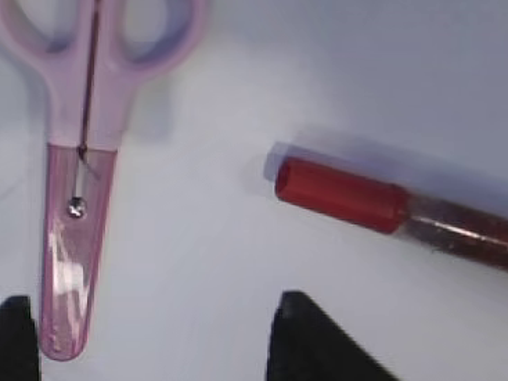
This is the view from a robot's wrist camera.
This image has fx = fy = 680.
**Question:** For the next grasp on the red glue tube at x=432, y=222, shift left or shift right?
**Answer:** Right!

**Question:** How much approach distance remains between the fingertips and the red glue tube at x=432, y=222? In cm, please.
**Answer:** 6.2 centimeters.

